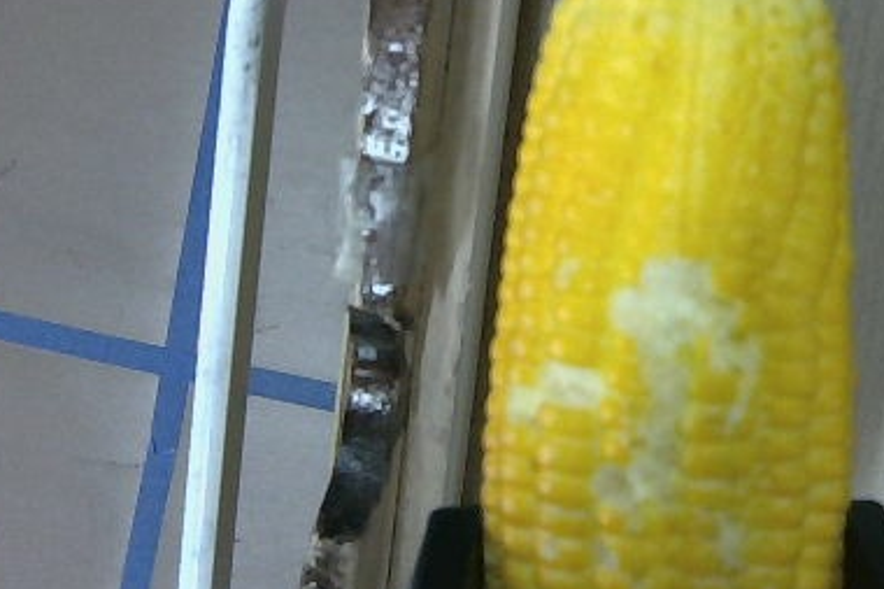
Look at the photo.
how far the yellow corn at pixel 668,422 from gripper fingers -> ~40 mm
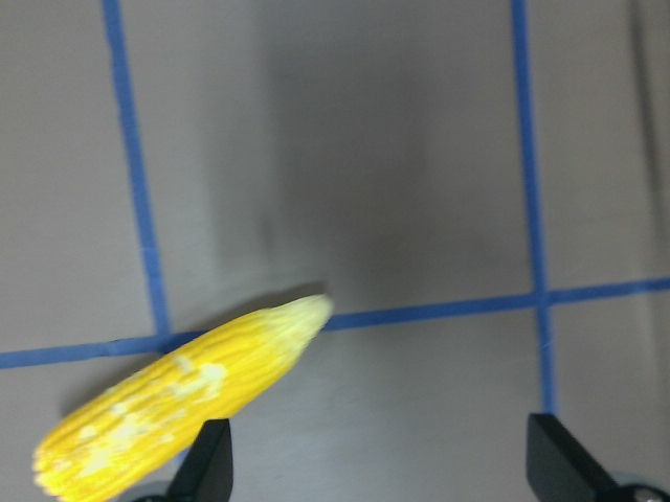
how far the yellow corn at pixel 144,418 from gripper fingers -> ~163 mm
